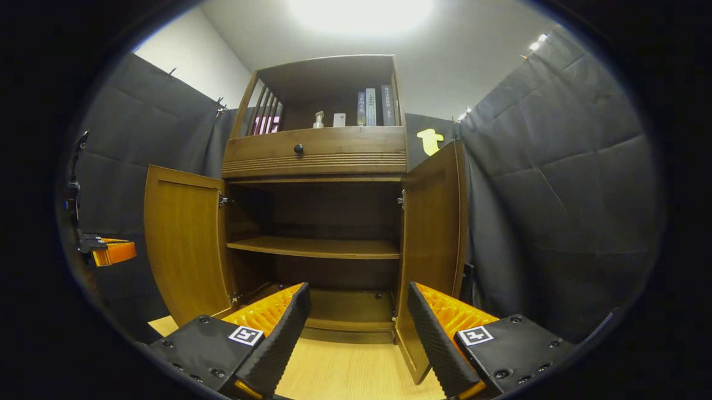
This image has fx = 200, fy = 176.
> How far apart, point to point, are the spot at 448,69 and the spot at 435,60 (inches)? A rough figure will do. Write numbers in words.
six inches
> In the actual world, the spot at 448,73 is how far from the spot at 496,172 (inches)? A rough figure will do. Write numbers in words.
forty-nine inches
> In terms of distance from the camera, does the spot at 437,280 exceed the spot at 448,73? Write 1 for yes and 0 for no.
0
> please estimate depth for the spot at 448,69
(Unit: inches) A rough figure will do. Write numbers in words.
fifty-one inches
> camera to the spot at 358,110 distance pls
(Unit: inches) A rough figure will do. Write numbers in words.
twenty-seven inches
